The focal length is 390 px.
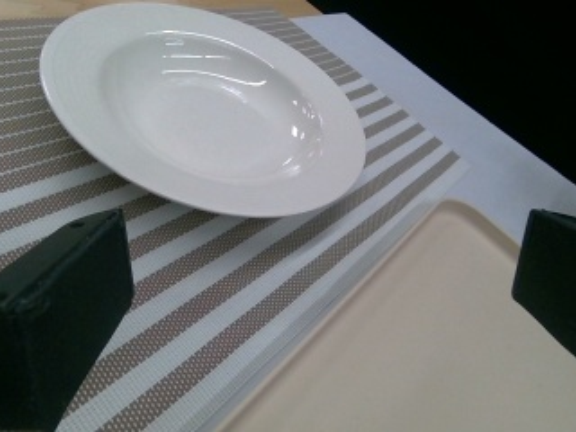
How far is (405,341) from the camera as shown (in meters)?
0.229

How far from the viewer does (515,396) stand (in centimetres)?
23.3

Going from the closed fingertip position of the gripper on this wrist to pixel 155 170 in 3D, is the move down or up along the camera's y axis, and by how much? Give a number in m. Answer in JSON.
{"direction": "up", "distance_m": 0.026}

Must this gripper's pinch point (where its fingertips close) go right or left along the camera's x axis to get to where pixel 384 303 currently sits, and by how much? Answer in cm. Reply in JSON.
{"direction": "right", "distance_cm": 5.1}

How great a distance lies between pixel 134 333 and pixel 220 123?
0.167 meters

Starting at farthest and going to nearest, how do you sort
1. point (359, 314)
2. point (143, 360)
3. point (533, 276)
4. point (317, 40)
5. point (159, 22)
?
point (317, 40) → point (159, 22) → point (359, 314) → point (143, 360) → point (533, 276)

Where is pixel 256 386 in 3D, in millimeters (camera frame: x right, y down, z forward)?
(-15, 78, 178)

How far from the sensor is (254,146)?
0.939 ft

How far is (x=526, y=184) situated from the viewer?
42.1 cm

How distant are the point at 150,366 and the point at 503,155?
0.431m

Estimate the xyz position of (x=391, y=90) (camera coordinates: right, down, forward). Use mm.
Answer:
(117, -142, 446)

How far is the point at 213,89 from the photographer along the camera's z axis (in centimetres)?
30.7

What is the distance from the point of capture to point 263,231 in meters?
0.245

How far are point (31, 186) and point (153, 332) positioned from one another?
4.08 inches

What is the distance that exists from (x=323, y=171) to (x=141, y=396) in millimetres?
165

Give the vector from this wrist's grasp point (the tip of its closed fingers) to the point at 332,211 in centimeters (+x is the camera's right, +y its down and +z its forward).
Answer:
(2.4, -0.5, 16.8)

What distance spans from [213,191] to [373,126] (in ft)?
0.734

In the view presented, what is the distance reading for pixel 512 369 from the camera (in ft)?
0.804

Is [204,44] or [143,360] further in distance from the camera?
[204,44]

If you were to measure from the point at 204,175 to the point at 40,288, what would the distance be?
7.66 inches

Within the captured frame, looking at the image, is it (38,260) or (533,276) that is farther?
(533,276)

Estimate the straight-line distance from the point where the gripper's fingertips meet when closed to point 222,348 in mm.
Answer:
106

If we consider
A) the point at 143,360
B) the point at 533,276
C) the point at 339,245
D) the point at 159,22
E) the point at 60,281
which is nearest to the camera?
the point at 60,281

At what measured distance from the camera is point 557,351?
0.269 meters

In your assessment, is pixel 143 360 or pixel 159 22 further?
pixel 159 22

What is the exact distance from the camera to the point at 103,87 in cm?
23.4

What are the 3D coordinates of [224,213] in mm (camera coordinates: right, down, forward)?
(-32, -1, 195)
